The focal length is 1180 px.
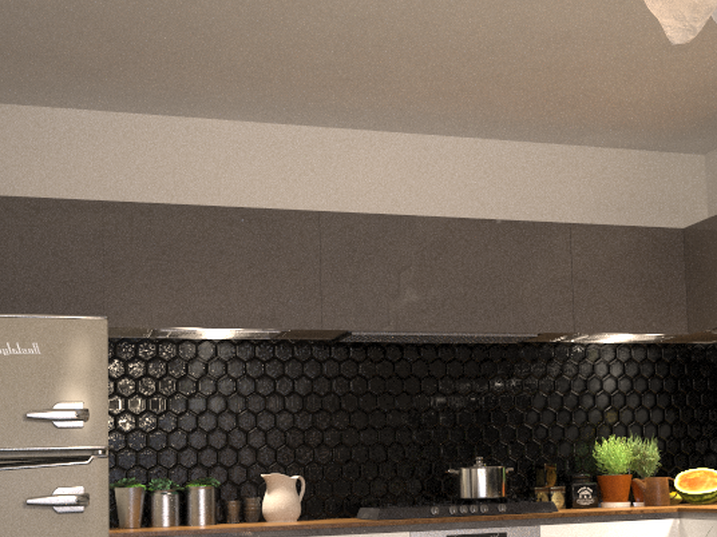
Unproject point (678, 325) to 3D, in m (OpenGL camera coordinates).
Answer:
(1.55, -0.27, -5.62)

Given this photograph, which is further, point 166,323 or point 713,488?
point 713,488

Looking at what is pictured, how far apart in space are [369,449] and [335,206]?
1.15 meters

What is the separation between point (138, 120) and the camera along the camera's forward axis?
216 inches

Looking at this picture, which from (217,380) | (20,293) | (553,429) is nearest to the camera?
(20,293)

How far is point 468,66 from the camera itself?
16.1 feet

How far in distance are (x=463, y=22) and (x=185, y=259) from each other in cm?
155

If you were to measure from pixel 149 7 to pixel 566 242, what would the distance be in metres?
2.23

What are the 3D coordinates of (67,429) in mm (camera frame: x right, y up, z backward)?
(-1075, -602, -4482)

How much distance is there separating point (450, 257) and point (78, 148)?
1699mm

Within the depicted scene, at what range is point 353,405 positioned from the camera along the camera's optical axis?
549 centimetres

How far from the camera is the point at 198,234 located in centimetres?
510

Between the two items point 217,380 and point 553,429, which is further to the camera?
point 553,429

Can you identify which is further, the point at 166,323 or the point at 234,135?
the point at 234,135

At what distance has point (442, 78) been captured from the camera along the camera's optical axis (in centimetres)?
504

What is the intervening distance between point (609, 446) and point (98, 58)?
2980 mm

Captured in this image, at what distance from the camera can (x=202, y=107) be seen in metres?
5.41

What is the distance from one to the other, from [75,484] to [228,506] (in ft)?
2.96

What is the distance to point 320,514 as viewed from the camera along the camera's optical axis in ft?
17.6

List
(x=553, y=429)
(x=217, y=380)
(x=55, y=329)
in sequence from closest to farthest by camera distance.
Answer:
(x=55, y=329) → (x=217, y=380) → (x=553, y=429)

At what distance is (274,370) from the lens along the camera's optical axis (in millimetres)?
5424

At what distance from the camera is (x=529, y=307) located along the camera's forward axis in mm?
5432

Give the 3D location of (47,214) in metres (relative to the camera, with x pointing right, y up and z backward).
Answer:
(-1.25, 0.21, -4.96)
